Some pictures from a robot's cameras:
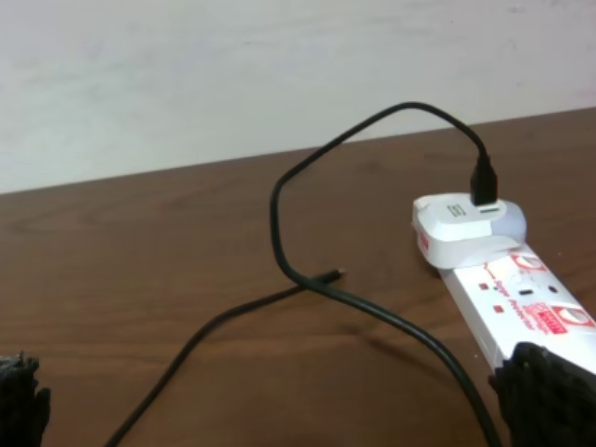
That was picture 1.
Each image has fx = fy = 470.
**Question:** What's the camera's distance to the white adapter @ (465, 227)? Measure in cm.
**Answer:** 32.9 cm

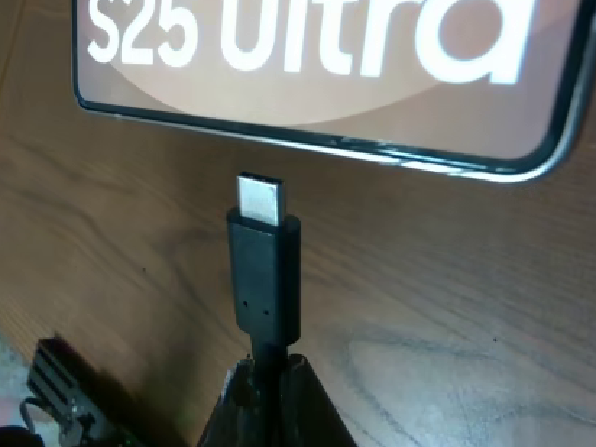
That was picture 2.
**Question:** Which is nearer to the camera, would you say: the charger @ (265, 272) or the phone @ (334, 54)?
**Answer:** The phone

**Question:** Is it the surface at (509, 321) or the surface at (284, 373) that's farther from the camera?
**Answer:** The surface at (509, 321)

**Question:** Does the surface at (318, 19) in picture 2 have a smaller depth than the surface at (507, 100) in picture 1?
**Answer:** Yes

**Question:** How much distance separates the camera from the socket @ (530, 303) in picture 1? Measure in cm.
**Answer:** 30.0 cm

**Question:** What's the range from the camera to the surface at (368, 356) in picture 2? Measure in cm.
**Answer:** 31.9 cm

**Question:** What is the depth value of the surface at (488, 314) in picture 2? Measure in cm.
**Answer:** 28.2 cm

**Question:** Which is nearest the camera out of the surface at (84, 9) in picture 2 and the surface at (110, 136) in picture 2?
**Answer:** The surface at (84, 9) in picture 2

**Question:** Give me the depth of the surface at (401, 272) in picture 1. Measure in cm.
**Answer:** 38.2 cm

